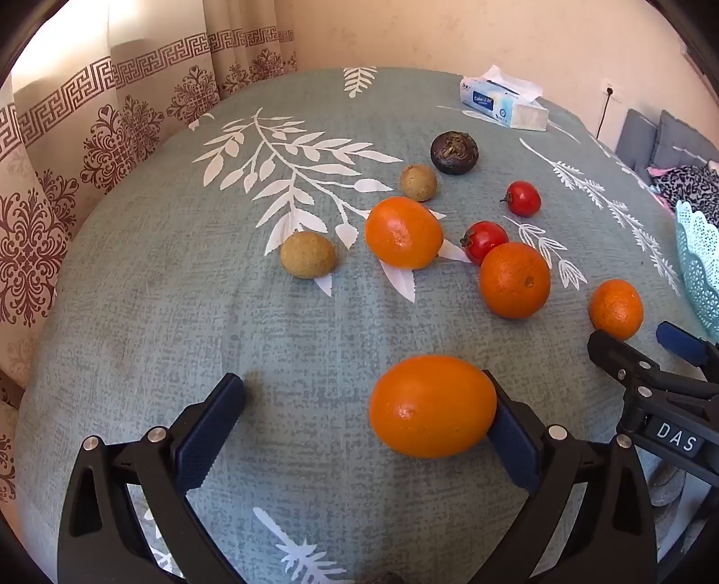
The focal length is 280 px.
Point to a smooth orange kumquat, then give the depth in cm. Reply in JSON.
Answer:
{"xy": [432, 404], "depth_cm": 7.6}

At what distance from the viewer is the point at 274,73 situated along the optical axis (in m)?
0.577

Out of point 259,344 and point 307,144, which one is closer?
point 259,344

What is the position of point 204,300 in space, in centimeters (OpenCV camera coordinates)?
(-8.4, 0.2, 13.7)

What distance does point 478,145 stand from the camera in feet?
0.819

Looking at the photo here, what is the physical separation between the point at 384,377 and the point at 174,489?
2.87 inches

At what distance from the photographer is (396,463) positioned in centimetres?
9.2

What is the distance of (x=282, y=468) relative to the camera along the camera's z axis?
0.296 feet

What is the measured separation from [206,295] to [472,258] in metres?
0.151

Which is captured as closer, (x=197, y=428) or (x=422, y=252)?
(x=197, y=428)

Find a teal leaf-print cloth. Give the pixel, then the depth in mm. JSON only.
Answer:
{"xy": [292, 336], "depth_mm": 126}

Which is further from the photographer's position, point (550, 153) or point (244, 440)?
point (550, 153)

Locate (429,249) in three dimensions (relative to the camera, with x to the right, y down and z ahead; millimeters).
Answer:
(37, -24, 136)

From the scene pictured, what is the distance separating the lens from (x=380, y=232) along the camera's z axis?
137mm

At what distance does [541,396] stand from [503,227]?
0.121 metres

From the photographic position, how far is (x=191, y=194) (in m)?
0.198

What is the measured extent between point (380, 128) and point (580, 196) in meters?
0.232

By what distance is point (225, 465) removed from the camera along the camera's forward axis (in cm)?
8.9

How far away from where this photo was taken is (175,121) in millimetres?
370
